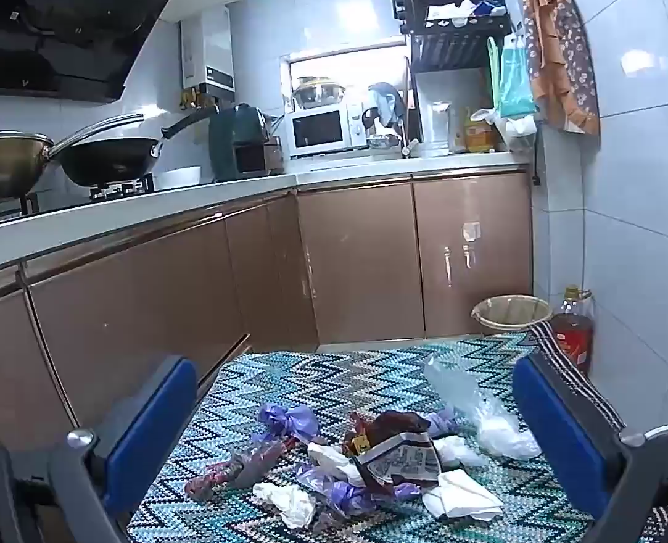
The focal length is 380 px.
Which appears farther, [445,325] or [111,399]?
[445,325]

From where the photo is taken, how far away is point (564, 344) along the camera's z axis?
1.097m

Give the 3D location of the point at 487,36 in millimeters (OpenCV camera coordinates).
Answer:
(597, -916, 1187)

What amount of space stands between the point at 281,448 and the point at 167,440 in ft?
1.252

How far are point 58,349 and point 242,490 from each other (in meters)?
0.293

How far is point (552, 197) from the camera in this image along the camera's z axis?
1.106 meters

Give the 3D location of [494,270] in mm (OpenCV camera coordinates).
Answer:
(629, 3, 1391)

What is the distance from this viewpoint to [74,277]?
0.434 metres

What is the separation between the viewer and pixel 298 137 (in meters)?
1.939

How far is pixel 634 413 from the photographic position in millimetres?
771

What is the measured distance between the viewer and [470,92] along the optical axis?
1.727m

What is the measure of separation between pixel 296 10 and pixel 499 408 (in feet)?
7.152

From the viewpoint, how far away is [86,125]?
1.032 meters

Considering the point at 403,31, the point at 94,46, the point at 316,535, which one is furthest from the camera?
the point at 403,31

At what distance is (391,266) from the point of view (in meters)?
1.469

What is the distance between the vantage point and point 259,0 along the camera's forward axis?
5.825 feet

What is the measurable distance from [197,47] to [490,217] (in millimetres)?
1536

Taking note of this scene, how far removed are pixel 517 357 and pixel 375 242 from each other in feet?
3.078

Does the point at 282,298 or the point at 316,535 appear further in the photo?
the point at 282,298

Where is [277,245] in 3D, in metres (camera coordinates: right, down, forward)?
(-0.185, -0.083, 1.236)

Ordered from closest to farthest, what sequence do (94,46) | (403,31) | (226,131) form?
1. (94,46)
2. (403,31)
3. (226,131)

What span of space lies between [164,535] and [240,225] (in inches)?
30.89

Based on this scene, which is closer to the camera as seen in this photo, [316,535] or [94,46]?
[316,535]
